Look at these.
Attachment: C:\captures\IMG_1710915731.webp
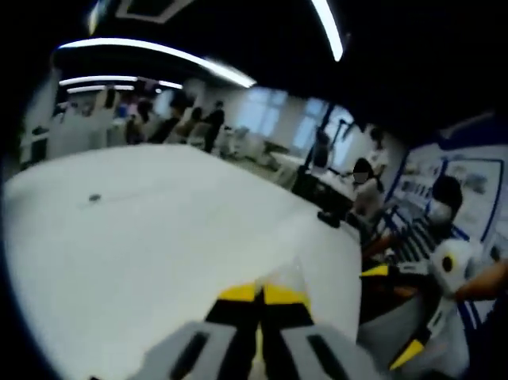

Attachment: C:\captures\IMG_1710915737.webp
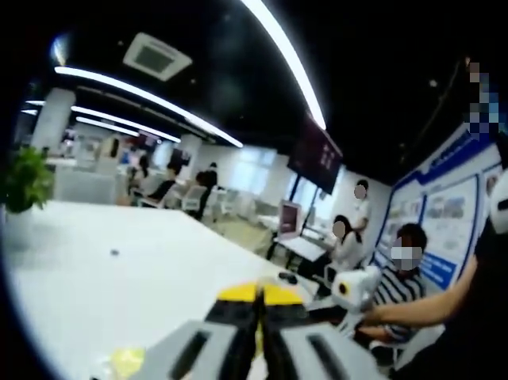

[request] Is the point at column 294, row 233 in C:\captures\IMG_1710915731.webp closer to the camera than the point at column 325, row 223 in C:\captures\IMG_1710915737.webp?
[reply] Yes
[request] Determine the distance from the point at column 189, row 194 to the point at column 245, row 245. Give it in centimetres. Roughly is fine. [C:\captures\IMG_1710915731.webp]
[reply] Roughly 23 cm
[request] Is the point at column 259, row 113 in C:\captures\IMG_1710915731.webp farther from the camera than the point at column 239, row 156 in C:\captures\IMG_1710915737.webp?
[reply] No
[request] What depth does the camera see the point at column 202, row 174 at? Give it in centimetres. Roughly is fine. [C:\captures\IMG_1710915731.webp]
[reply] Roughly 60 cm
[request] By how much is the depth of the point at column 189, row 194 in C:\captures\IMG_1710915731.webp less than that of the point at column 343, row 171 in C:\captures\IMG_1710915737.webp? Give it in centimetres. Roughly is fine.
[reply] 363 cm
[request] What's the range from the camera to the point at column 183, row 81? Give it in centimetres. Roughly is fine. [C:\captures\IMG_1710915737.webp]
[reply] Roughly 242 cm
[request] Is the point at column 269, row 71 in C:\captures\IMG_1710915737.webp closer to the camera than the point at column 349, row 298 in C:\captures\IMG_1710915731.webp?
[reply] No
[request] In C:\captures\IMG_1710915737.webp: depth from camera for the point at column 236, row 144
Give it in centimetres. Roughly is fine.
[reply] Roughly 538 cm
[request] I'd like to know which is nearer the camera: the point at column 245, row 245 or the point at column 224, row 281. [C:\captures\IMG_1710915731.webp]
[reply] The point at column 224, row 281
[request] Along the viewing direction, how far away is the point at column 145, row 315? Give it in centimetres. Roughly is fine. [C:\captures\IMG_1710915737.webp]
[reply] Roughly 26 cm
